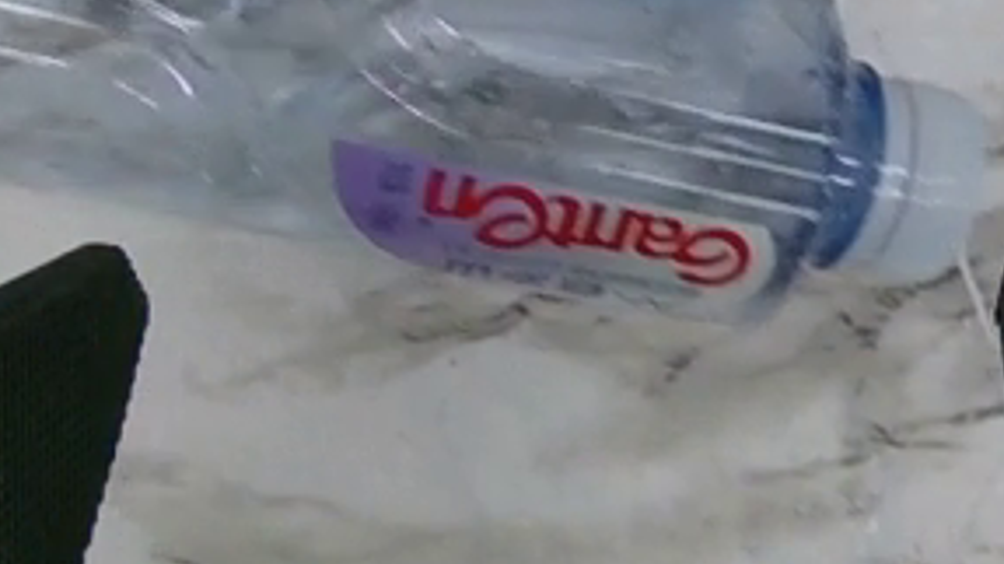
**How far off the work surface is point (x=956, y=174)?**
It's 43 mm up.

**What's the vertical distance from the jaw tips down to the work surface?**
I'd estimate 111 mm.

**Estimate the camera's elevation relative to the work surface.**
The camera is at 257 mm.

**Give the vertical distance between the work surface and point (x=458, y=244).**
Its height is 46 mm.

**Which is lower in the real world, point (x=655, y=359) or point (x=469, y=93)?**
It's point (x=655, y=359).

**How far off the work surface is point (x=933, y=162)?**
It's 43 mm up.

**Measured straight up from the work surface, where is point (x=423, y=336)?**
It's 0 mm up.

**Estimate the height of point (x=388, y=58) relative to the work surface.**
It's 50 mm up.

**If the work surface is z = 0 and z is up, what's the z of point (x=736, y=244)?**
Its height is 52 mm.

